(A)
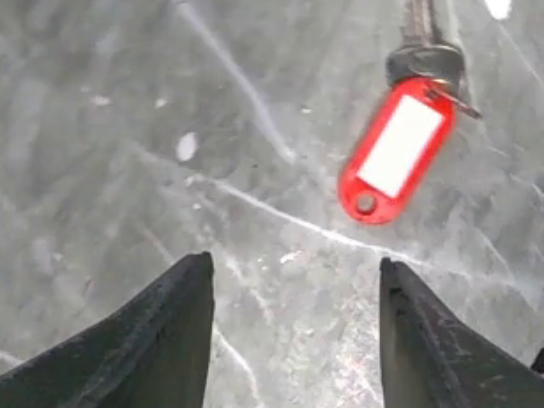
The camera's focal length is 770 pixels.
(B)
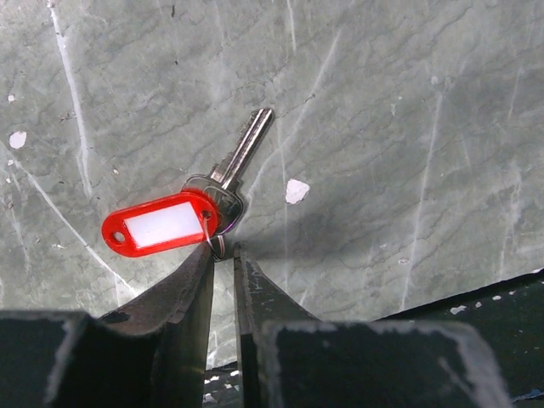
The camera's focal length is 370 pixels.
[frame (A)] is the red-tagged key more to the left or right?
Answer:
Right
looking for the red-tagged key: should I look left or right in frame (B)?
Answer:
Left
